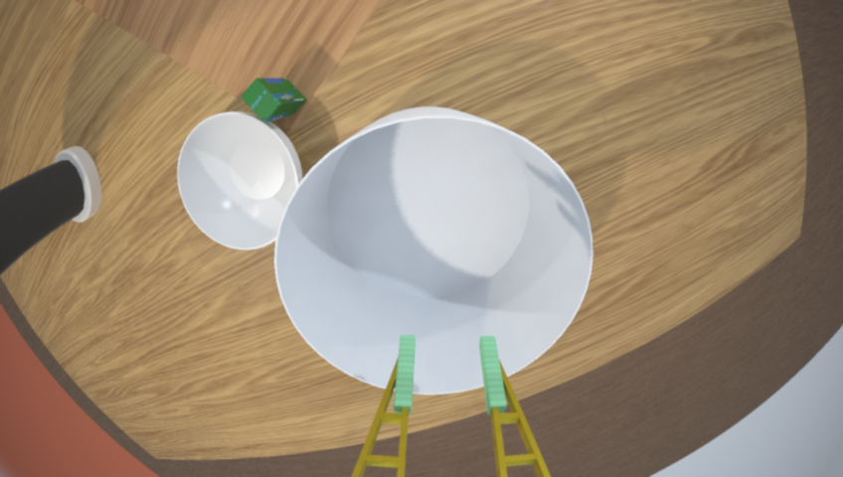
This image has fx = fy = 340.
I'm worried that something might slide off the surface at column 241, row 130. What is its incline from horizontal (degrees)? 41
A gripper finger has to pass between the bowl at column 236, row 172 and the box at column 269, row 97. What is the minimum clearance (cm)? 0.5
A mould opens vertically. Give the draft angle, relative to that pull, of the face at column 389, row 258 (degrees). 90
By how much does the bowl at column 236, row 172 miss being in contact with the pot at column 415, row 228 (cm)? 1.2
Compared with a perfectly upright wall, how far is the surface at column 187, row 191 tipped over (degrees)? 6
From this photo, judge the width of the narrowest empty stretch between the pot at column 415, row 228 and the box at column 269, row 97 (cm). 4.8
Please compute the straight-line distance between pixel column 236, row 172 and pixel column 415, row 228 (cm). 16.6
